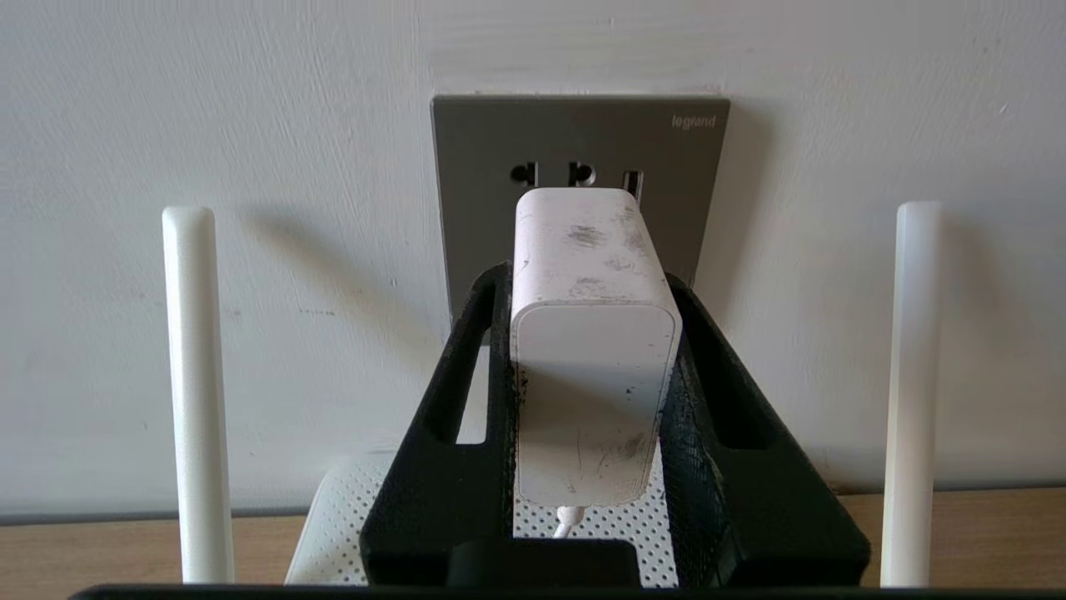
### Please estimate the real-world length of the adapter, taking its longest visible dimension. I need it in mm.
71 millimeters

### how wide the adapter is? I need it in mm.
29 millimeters

### Which one is farther, camera-wise: the adapter or the wall socket?
The wall socket

